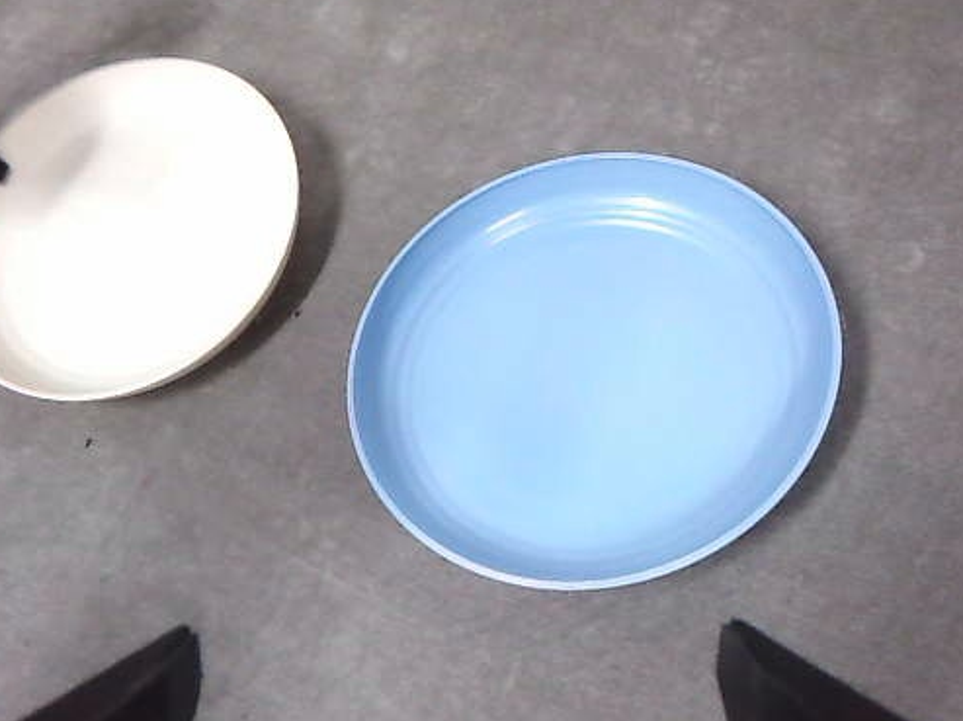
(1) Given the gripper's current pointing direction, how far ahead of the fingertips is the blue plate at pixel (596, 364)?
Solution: 26.1 centimetres
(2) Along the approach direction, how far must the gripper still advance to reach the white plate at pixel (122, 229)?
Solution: 39.4 centimetres
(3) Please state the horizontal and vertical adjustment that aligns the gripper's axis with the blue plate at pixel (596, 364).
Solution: Right 5.9 centimetres; down 3.4 centimetres
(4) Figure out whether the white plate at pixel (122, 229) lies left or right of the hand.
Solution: Left
